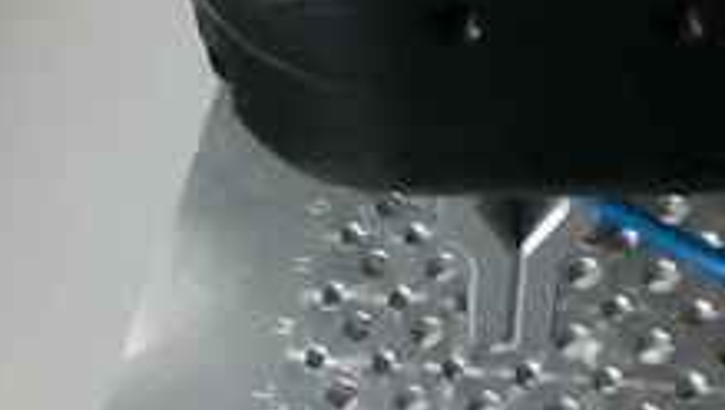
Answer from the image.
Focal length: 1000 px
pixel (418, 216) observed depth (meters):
0.3
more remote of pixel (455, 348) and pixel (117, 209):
pixel (117, 209)
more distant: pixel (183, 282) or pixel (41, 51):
pixel (41, 51)
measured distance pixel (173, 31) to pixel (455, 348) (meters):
1.3
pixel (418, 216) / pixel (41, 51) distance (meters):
1.4
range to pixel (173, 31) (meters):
1.5
